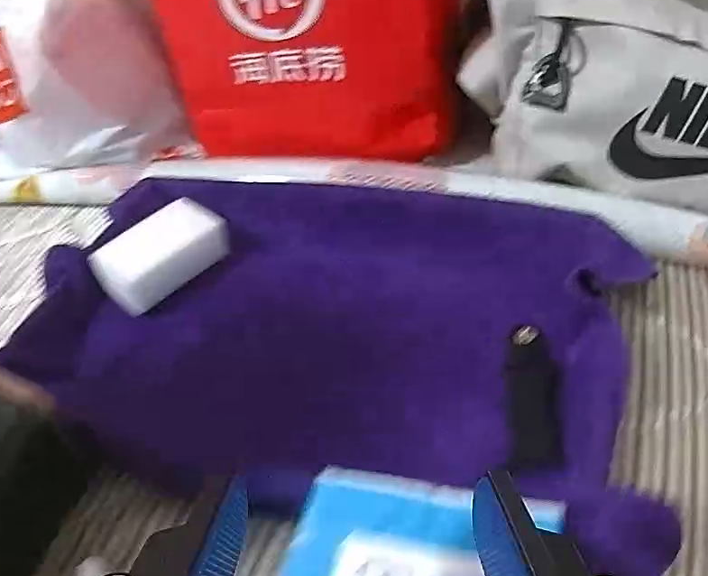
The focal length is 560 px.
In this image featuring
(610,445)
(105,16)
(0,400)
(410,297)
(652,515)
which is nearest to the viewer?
(652,515)

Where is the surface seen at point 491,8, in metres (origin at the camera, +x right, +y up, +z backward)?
(0.096, 0.199, -0.348)

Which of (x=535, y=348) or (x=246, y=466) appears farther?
(x=535, y=348)

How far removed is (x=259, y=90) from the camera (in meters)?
0.432

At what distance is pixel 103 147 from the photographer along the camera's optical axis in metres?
0.461

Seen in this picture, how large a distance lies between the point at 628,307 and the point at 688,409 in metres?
0.078

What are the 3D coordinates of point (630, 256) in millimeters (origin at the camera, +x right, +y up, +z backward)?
(160, 21, -293)

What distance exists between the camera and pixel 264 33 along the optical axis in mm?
392

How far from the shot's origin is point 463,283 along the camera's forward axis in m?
0.330

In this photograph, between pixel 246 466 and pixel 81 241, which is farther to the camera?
pixel 81 241

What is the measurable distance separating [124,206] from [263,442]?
0.753ft

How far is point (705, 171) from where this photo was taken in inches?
11.90

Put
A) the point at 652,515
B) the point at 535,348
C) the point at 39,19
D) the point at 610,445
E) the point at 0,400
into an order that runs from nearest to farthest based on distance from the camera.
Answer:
the point at 652,515, the point at 610,445, the point at 0,400, the point at 535,348, the point at 39,19

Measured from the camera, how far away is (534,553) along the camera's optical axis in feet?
0.268

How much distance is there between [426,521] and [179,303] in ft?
0.774

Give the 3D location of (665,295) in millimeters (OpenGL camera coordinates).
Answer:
(195, -1, -310)

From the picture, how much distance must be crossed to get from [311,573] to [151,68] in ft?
1.506

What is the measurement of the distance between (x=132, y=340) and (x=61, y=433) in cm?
9.7

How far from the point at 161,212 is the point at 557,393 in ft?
0.925

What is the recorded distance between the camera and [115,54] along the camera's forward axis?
435mm

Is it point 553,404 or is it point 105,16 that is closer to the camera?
point 553,404

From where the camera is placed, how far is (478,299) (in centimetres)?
32.0

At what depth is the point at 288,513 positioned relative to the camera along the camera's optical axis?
23.0 cm
